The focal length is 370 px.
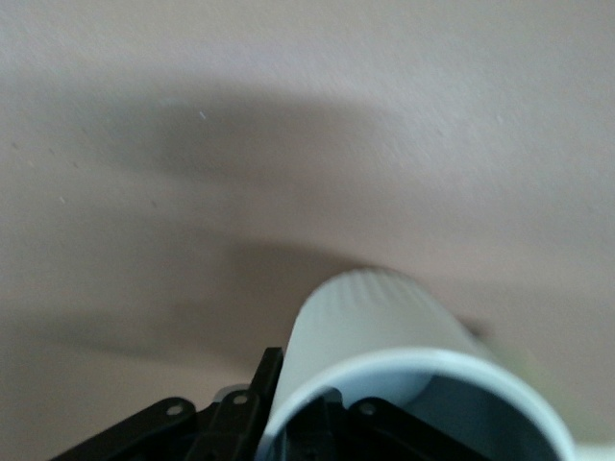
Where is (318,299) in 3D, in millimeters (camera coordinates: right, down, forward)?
(4, 31, 172)

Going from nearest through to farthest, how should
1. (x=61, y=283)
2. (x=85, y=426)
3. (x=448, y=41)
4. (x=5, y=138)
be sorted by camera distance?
(x=448, y=41), (x=5, y=138), (x=61, y=283), (x=85, y=426)

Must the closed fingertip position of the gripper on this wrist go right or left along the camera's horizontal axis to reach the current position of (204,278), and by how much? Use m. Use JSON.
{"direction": "left", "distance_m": 0.042}

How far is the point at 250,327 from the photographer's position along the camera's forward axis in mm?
194

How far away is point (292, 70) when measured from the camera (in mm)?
157

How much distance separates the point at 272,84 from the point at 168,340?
0.462 ft

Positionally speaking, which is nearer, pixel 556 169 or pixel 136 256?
pixel 556 169

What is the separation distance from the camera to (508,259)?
177mm

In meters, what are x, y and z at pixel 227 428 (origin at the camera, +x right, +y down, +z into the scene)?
(-0.022, 0.052, 0.097)

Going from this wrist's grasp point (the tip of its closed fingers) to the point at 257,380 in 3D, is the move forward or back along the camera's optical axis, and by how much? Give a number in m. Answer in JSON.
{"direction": "back", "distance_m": 0.032}

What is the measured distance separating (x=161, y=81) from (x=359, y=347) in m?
0.137

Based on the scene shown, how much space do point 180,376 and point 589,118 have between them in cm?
23.5

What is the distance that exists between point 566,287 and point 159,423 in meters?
0.185

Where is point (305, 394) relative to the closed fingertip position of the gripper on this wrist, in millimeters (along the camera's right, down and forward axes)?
(9, -12, -55)

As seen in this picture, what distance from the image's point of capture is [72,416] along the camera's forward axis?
21.7cm

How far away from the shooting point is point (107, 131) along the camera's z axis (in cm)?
16.8

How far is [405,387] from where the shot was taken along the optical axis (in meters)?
0.194

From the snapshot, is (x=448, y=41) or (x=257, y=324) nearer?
(x=448, y=41)

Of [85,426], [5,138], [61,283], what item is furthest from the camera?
[85,426]

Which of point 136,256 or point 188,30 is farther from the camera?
point 136,256

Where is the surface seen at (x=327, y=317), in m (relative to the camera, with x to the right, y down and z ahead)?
(0.007, 0.034, 0.148)

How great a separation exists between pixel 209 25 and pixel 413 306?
14.5 centimetres

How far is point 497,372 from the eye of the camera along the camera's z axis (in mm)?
155

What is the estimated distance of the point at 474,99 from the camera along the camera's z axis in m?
0.157

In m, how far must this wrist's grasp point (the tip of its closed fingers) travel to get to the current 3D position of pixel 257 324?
0.036

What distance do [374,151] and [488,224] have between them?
64mm

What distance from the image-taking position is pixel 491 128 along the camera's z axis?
0.525 feet
